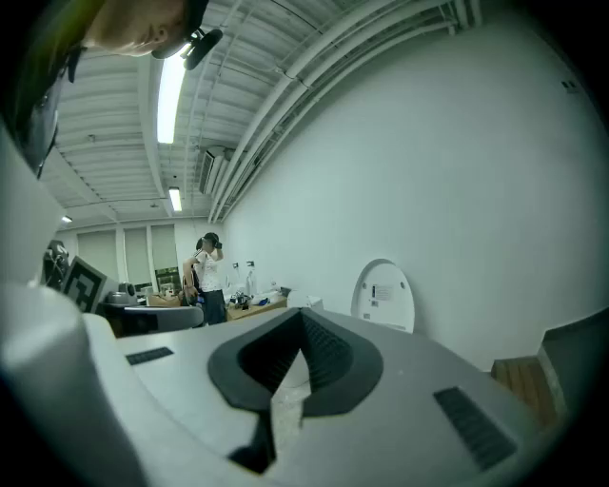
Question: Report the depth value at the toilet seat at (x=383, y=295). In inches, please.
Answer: ~33.9 inches

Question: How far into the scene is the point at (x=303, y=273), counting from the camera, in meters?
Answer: ~1.599 meters

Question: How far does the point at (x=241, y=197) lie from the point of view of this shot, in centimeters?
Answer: ~284.1 centimeters

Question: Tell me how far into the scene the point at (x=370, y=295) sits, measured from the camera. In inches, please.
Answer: ~36.4 inches

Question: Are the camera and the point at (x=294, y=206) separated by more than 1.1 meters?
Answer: yes

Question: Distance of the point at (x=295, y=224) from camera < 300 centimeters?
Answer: yes

